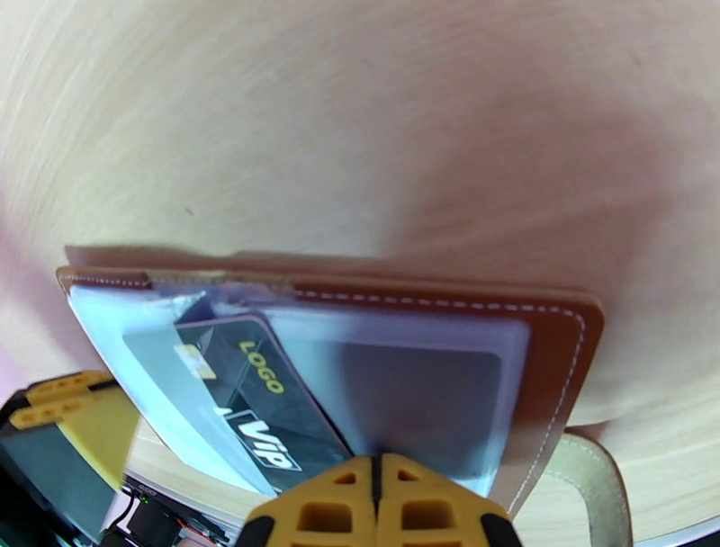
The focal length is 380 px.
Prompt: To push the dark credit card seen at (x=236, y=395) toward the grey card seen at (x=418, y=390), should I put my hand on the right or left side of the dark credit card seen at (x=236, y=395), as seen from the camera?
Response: left

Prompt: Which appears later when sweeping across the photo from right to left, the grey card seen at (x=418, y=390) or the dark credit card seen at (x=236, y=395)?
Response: the dark credit card

